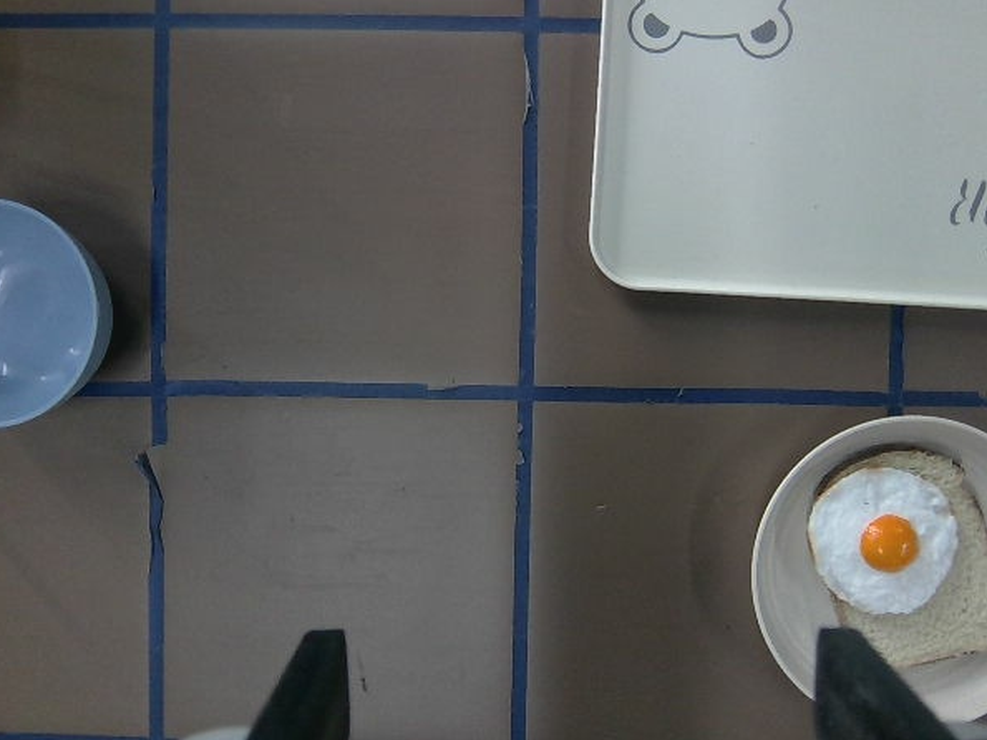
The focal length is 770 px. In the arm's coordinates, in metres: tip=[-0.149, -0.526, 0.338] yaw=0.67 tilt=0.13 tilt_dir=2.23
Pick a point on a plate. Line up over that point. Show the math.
Plate: at (962, 689)
Where the gripper would land: (538, 472)
Error right in the picture: about 0.267 m
Error up in the picture: about -0.140 m
Picture right, in the arm's axes = (cos(yaw), sin(yaw)) = (cos(0.67), sin(0.67)) = (0.784, 0.621)
Picture up, in the arm's axes = (-sin(yaw), cos(yaw)) = (-0.621, 0.784)
Move = error right * picture right + error up * picture up = 0.267 * (0.784, 0.621) + (-0.140) * (-0.621, 0.784) = (0.296, 0.056) m
Goal = tip + move = (-0.149, -0.526) + (0.296, 0.056) = (0.147, -0.470) m
Distance to move = sqrt(0.296^2 + 0.056^2) = 0.301 m
Lined up to begin with (within 0.02 m)? 0.301 >= 0.02, so no
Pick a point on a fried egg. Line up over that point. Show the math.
Fried egg: at (881, 523)
Where the gripper would land: (538, 472)
Error right in the picture: about 0.210 m
Error up in the picture: about -0.031 m
Picture right, in the arm's axes = (cos(yaw), sin(yaw)) = (cos(0.67), sin(0.67)) = (0.784, 0.621)
Picture up, in the arm's axes = (-sin(yaw), cos(yaw)) = (-0.621, 0.784)
Move = error right * picture right + error up * picture up = 0.210 * (0.784, 0.621) + (-0.031) * (-0.621, 0.784) = (0.184, 0.106) m
Goal = tip + move = (-0.149, -0.526) + (0.184, 0.106) = (0.035, -0.420) m
Distance to move = sqrt(0.184^2 + 0.106^2) = 0.212 m
Lined up to begin with (within 0.02 m)? 0.212 >= 0.02, so no
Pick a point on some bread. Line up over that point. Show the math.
Bread: at (966, 618)
Where the gripper would land: (538, 472)
Error right in the picture: about 0.267 m
Error up in the picture: about -0.094 m
Picture right, in the arm's axes = (cos(yaw), sin(yaw)) = (cos(0.67), sin(0.67)) = (0.784, 0.621)
Picture up, in the arm's axes = (-sin(yaw), cos(yaw)) = (-0.621, 0.784)
Move = error right * picture right + error up * picture up = 0.267 * (0.784, 0.621) + (-0.094) * (-0.621, 0.784) = (0.268, 0.092) m
Goal = tip + move = (-0.149, -0.526) + (0.268, 0.092) = (0.119, -0.434) m
Distance to move = sqrt(0.268^2 + 0.092^2) = 0.283 m
Lined up to begin with (within 0.02 m)? 0.283 >= 0.02, so no
